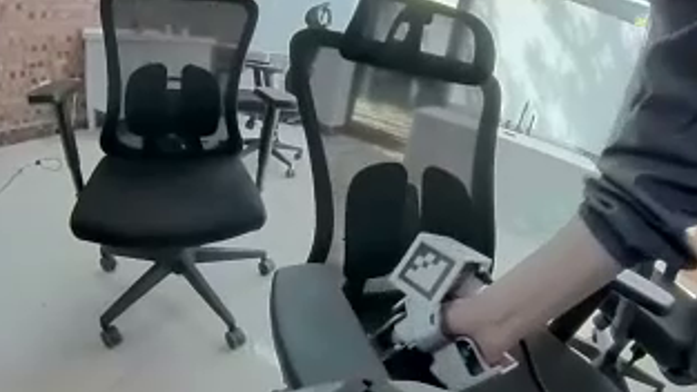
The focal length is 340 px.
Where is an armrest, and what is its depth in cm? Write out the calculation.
Pixel: (312, 328)
Opposite edges: (275, 337), (357, 316)
Apparent size = √((357 - 275)² + (337 - 316)²) = 85 px
Actual size ≈ 8.2 cm
Distance = focal length × actual size / apparent size = 340 × 8.2 / 85 = 32.8 cm
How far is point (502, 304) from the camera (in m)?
0.31
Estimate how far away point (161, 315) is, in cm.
100.8
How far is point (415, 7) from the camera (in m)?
0.65
